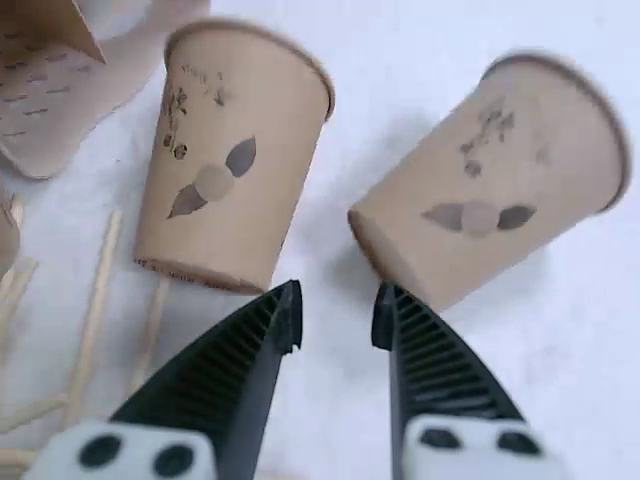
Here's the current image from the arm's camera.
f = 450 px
Tell me how much more distant the point at x=132, y=133 is than the point at x=447, y=300. In cm, please. A rough figure will do.
7 centimetres.

Tell me how much more distant the point at x=420, y=110 is than the point at x=563, y=397. In cm, please. A rough figure will do.
5 centimetres.

Tell me how much more distant the point at x=326, y=236 is than the point at x=396, y=182. In cm, please. A rough figure will do.
4 centimetres.

Give me the direct distance from the point at x=326, y=236 to the point at x=396, y=182. In cm, please. A rough figure will do.
5 centimetres.

Estimate the camera's range to the point at x=616, y=273. In cm, please. A rough figure will do.
21 centimetres.

Estimate the true distance between the point at x=616, y=273 and the point at x=132, y=133. In cm, please. A rough figure will do.
25 centimetres.

